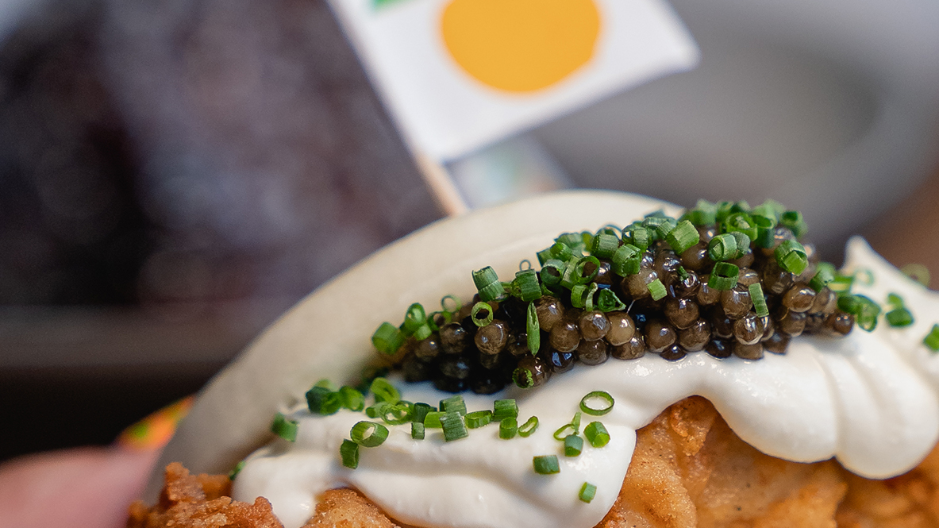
the white flag square at pixel (503, 19) camera distance ... 260 mm.
the spot at (855, 458) camera distance ... 227 mm.
the spot at (609, 357) camera distance ... 217 mm.
the spot at (602, 5) camera distance ... 260 mm.
